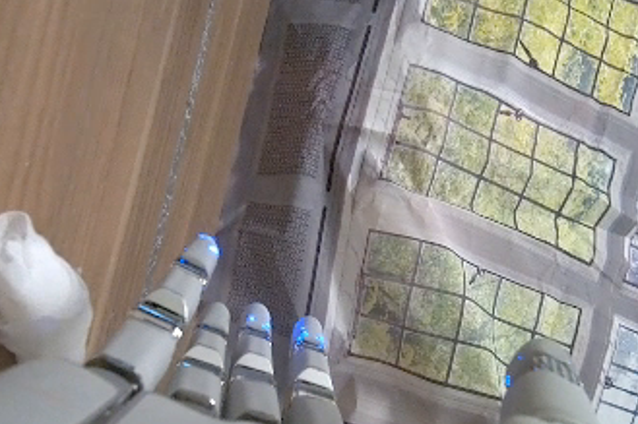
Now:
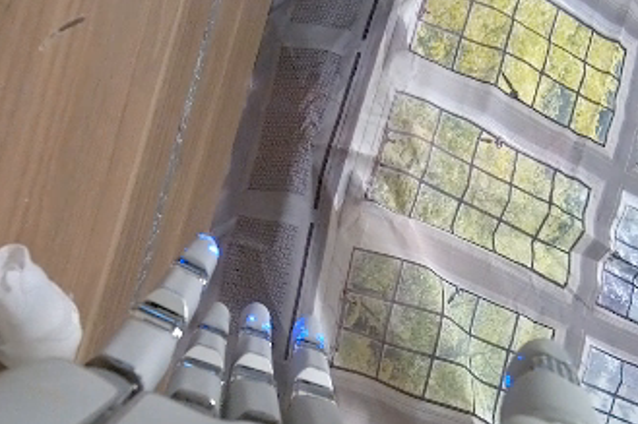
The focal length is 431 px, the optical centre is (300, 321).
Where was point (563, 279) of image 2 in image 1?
[589, 256]
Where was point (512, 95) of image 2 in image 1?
[531, 65]
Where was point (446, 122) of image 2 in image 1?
[463, 96]
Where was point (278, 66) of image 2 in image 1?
[285, 45]
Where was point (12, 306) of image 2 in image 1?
[14, 281]
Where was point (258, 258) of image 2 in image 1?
[270, 245]
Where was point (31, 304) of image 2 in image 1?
[36, 279]
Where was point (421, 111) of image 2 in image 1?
[437, 84]
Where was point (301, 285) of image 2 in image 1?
[315, 272]
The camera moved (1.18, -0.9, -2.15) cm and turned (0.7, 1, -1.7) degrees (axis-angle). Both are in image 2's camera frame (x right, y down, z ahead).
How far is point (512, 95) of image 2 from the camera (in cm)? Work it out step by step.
In image 1: (531, 65)
Lens distortion: small, but non-square pixels can throw off triangulation
Estimated depth ~ 65.3 cm
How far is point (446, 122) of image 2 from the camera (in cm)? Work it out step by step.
In image 1: (463, 96)
Lens distortion: small, but non-square pixels can throw off triangulation
Estimated depth ~ 62.7 cm
